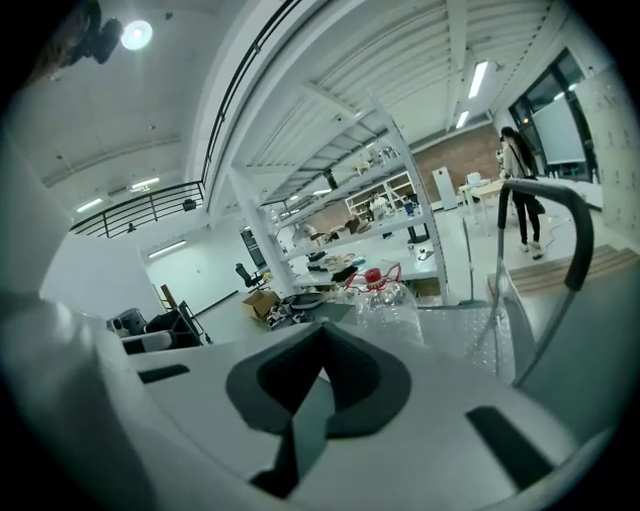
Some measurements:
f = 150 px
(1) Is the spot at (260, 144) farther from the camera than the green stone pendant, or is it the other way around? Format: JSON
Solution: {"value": null}
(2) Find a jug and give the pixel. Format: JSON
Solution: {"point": [386, 295]}
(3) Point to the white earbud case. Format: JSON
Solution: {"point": null}
